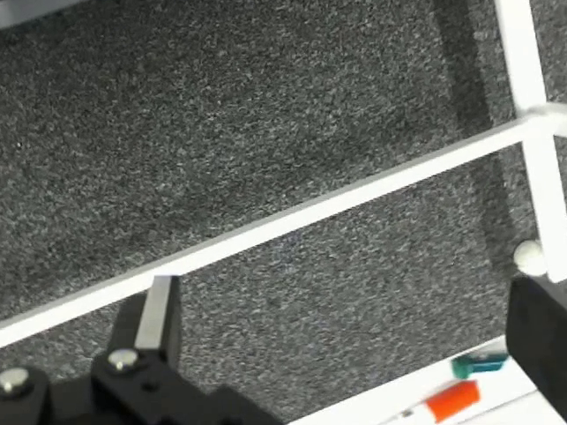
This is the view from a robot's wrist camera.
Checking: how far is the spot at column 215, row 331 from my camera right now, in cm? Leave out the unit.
128

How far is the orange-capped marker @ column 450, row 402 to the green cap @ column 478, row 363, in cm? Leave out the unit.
4

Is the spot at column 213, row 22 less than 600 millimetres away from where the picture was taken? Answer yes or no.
no

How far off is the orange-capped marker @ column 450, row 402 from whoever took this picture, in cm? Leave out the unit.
48

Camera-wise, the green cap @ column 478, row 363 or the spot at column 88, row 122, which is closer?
green cap @ column 478, row 363

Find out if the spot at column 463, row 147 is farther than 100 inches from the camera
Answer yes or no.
no

